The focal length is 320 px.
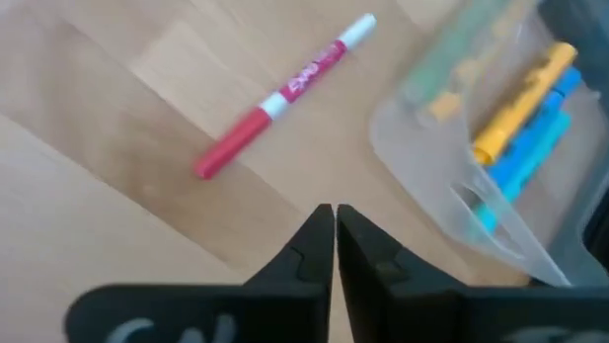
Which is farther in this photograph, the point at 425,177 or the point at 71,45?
the point at 425,177

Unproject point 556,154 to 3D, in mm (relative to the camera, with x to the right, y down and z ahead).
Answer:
(214, -14, 268)

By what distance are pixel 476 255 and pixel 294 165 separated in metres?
0.16

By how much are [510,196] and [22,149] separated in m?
0.28

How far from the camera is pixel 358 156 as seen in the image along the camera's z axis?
202 millimetres

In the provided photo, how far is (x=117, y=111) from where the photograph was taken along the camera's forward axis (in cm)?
15.6

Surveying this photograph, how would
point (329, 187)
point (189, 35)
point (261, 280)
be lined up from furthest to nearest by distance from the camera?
point (329, 187) → point (189, 35) → point (261, 280)

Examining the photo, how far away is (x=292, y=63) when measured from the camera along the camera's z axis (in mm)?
187

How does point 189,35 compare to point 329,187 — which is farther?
point 329,187

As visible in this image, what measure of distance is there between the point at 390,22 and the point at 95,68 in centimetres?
17.5

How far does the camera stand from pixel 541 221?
0.26m

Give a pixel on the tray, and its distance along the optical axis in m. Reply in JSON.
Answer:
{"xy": [426, 160], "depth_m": 0.208}

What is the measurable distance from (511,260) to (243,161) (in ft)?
0.73

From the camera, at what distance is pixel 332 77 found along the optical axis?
0.643 feet

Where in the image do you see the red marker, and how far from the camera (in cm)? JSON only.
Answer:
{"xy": [283, 96], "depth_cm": 18.3}

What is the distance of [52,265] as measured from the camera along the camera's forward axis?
147mm

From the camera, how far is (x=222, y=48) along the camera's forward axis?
0.17 meters

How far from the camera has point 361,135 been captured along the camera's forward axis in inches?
7.99

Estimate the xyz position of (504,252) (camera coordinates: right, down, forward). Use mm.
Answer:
(155, 63, 245)
